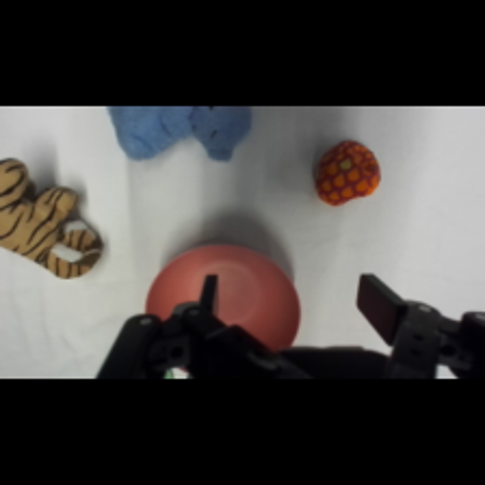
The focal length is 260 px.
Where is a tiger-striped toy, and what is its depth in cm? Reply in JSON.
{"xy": [37, 230], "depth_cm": 26.8}
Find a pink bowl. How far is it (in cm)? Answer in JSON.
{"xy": [254, 295], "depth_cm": 34.3}
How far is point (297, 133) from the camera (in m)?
0.29
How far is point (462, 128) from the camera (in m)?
0.29
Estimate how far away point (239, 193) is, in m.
0.31
